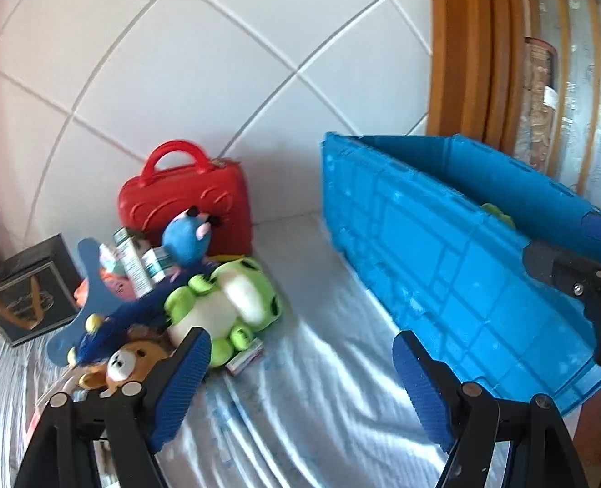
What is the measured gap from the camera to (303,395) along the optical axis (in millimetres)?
384

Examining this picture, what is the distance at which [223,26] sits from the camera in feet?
1.67

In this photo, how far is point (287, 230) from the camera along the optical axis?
78.1 cm

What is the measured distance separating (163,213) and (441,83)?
843mm

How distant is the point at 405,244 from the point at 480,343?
16.4cm

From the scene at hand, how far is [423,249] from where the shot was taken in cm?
32.3

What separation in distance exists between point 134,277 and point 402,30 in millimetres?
970

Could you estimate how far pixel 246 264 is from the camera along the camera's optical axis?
48.7 cm

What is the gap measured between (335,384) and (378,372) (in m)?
0.07

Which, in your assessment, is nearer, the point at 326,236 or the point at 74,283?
the point at 74,283

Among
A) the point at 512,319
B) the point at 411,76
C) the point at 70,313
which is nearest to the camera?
the point at 512,319

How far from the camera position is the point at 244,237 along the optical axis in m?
0.64

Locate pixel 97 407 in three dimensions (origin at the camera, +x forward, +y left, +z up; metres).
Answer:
(0.059, 0.064, -0.050)

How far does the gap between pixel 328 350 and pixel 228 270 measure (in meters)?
0.22

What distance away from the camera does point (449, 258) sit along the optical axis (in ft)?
0.91

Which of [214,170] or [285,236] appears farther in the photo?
[285,236]

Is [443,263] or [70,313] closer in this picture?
[443,263]

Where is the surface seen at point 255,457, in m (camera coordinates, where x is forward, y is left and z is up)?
(0.296, 0.062, -0.289)

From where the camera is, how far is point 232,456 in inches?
11.61

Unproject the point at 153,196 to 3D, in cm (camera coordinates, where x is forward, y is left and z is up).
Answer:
(51.0, 29.8, 9.9)

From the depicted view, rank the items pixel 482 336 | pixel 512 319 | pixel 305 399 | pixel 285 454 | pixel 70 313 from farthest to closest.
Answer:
pixel 70 313, pixel 305 399, pixel 285 454, pixel 482 336, pixel 512 319

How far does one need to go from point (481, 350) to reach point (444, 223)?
0.15 metres

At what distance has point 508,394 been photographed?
20.5cm
